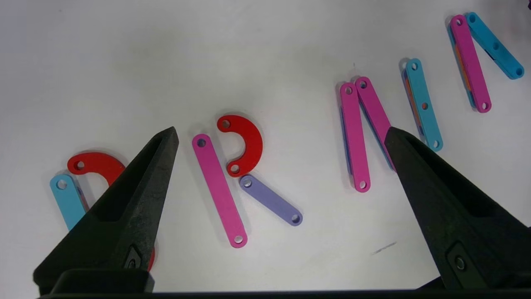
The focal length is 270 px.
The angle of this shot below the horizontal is 79 deg.
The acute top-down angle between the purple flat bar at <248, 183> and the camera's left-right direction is 38 deg.
